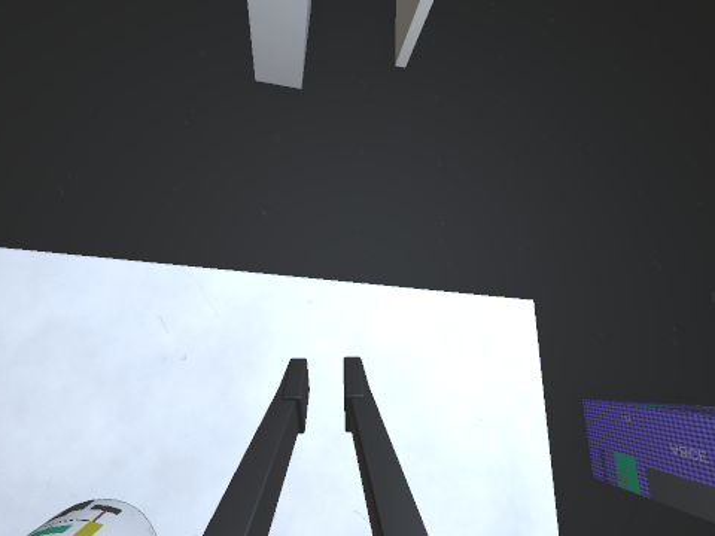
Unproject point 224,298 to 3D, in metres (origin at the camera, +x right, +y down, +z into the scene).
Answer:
(-0.098, 0.022, 0.228)

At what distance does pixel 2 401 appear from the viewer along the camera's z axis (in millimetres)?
182

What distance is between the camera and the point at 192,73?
3.275 feet

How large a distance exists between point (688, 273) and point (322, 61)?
1494 mm

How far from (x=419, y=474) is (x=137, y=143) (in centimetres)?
108.1

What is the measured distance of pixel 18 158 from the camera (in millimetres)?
814

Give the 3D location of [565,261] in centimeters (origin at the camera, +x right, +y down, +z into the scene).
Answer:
(67.8, -2.2, 112.4)

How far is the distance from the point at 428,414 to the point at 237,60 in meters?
1.221

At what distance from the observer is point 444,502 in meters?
0.226

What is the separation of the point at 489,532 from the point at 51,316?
0.327 metres

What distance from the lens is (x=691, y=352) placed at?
1138 mm

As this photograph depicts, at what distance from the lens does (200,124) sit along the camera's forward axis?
0.958m

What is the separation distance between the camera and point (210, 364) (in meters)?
0.214

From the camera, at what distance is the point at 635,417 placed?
0.854 meters

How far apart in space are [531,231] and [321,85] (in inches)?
33.93

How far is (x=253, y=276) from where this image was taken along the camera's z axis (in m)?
0.237

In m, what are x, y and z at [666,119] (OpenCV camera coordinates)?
(1.270, -0.617, 1.435)
